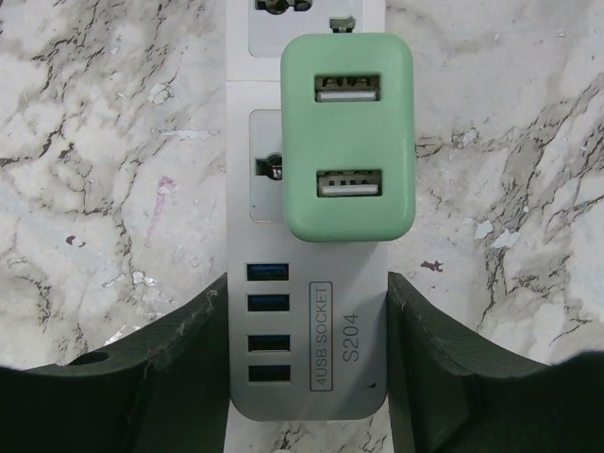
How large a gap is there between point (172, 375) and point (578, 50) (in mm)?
192

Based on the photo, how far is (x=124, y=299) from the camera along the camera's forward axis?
154 mm

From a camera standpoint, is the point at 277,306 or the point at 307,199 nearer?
the point at 307,199

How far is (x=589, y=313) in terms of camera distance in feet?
0.539

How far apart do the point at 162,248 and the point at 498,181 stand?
134 millimetres

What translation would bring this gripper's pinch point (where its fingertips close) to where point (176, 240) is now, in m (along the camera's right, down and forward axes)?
(-0.051, -0.015, 0.005)

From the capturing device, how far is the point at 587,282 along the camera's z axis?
16.4cm

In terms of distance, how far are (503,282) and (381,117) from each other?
112 millimetres

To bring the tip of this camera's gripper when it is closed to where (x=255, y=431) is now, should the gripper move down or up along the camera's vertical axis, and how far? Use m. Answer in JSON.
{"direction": "down", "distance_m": 0.059}

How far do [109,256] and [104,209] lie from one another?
1.7 centimetres

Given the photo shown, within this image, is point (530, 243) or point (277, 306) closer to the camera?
point (277, 306)

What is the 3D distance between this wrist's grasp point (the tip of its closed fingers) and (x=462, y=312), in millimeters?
64

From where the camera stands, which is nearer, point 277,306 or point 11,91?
point 277,306

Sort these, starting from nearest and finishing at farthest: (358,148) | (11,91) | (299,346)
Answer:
(358,148) < (299,346) < (11,91)

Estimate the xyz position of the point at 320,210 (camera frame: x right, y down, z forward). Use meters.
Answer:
(0.004, -0.003, 0.087)

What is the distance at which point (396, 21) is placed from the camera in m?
0.157

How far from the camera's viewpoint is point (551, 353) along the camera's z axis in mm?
164

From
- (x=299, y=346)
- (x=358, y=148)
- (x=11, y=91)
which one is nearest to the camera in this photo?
(x=358, y=148)

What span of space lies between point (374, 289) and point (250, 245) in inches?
1.57

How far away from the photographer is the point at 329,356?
0.400 ft

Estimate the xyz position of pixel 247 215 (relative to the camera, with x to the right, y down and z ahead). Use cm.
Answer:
(-1.6, -0.3, 12.6)

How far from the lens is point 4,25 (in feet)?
0.491

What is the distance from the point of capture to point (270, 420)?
122 millimetres

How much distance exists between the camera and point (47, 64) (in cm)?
15.1

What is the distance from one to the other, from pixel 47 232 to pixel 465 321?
6.37 inches

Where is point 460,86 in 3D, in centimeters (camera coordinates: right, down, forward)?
(6.3, -5.6, 15.9)

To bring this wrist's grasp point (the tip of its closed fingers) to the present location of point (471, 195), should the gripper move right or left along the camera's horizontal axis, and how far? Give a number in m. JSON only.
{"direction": "right", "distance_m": 0.064}
